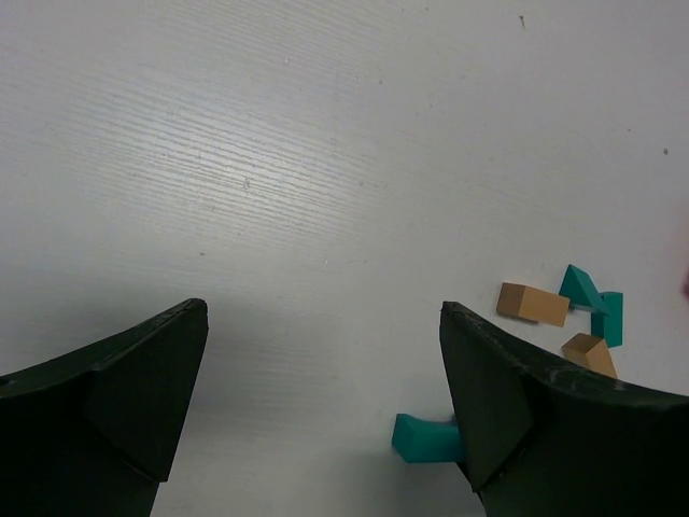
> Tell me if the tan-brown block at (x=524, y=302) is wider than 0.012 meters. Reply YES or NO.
YES
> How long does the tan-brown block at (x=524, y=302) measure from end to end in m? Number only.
0.056
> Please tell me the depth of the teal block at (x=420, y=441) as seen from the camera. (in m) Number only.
0.298
